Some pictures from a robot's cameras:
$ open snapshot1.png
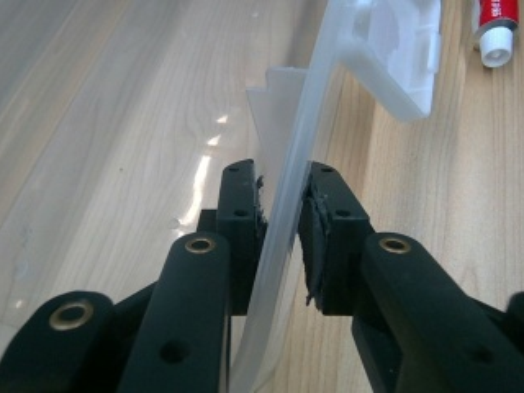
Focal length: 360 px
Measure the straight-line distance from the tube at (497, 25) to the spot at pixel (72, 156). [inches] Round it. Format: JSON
{"result_in": 10}
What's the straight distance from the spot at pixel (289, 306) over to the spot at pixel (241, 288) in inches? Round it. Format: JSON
{"result_in": 3}
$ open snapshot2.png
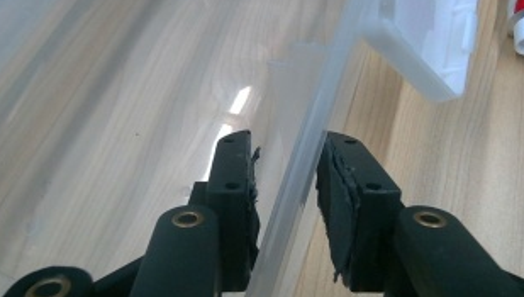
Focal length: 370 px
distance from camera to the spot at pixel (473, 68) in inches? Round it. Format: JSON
{"result_in": 8}
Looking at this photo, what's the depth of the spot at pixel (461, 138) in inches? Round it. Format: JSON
{"result_in": 8}
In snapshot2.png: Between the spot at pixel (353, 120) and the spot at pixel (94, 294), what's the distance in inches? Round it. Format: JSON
{"result_in": 7}
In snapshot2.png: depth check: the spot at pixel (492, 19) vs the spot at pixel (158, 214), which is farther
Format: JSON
{"result": "spot at pixel (492, 19)"}
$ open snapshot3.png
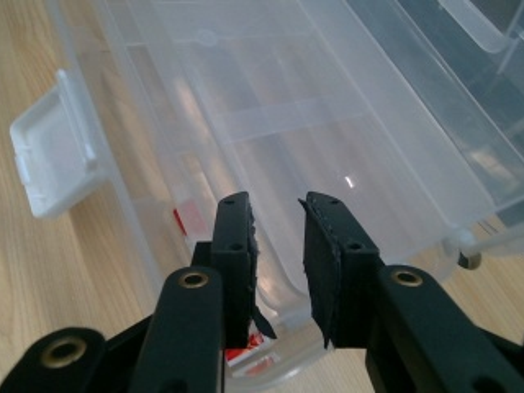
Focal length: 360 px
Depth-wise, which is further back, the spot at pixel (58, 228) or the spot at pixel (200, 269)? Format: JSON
{"result": "spot at pixel (58, 228)"}
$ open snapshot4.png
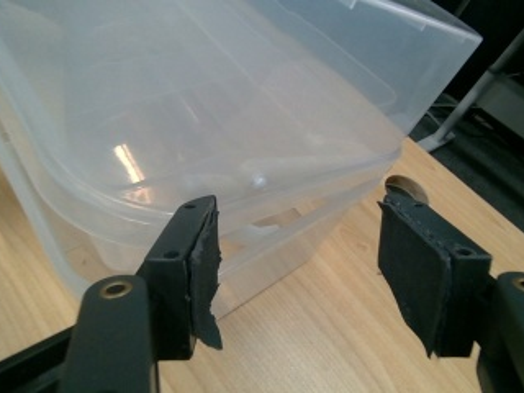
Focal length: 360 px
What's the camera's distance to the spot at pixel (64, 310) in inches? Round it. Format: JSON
{"result_in": 8}
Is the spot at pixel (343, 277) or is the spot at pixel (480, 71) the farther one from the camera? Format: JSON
{"result": "spot at pixel (480, 71)"}
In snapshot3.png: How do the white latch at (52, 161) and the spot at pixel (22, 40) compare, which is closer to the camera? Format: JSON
{"result": "white latch at (52, 161)"}
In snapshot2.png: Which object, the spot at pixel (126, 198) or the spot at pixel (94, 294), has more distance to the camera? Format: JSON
{"result": "spot at pixel (126, 198)"}
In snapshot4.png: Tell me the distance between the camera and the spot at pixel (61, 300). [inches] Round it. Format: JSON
{"result_in": 9}
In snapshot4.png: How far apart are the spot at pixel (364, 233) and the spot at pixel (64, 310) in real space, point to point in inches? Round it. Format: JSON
{"result_in": 9}
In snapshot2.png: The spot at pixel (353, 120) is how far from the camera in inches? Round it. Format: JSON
{"result_in": 8}
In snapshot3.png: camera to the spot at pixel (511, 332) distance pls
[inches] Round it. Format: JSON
{"result_in": 14}
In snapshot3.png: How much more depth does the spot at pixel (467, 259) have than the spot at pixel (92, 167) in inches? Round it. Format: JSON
{"result_in": 8}
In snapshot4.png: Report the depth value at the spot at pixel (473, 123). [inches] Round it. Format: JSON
{"result_in": 71}
